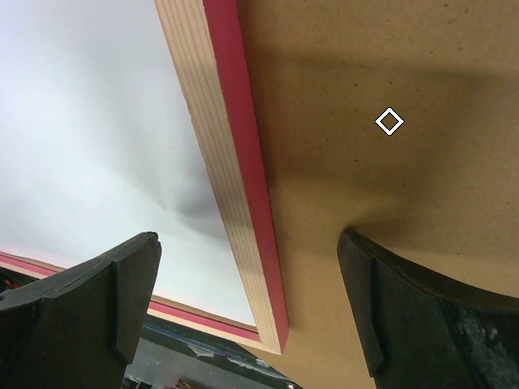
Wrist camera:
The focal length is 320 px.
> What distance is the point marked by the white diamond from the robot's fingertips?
7.9 cm in a straight line.
